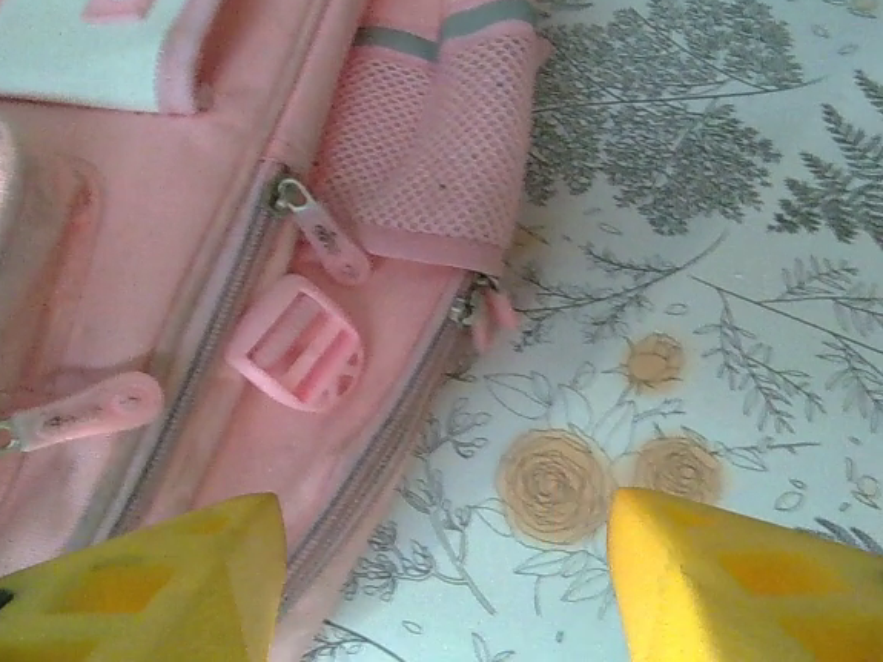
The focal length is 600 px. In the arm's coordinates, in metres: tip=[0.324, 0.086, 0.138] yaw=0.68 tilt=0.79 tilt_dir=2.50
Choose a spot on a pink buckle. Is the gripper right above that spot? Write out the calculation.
Pink buckle: pixel (294, 343)
Going straight down, the gripper lands at: (530, 505)
Error right in the picture ≈ -0.060 m
Error up in the picture ≈ 0.047 m
Picture right, in the arm's axes = (cos(yaw), sin(yaw)) = (cos(0.68), sin(0.68)) = (0.778, 0.629)
Picture up, in the arm's axes = (-sin(yaw), cos(yaw)) = (-0.629, 0.778)
Move = error right · picture right + error up · picture up = -0.060 · (0.778, 0.629) + 0.047 · (-0.629, 0.778) = (-0.076, -0.001) m
Target = tip + move = (0.324, 0.086) + (-0.076, -0.001) = (0.248, 0.085) m
Length of the move = √((-0.076)² + (-0.001)²) = 0.076 m
Lined up (within 0.02 m)? 0.076 ≥ 0.02, so no
